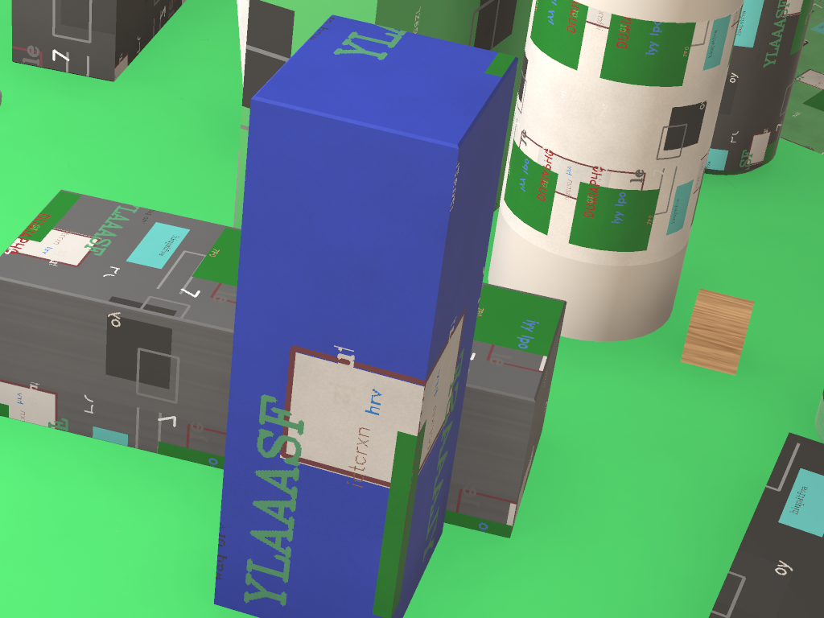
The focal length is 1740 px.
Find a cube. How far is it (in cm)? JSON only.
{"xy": [717, 331], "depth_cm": 76.5}
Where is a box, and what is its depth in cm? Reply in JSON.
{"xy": [356, 316], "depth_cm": 53.1}
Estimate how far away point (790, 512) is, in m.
0.657
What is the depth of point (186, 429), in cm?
66.7
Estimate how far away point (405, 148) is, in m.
0.498
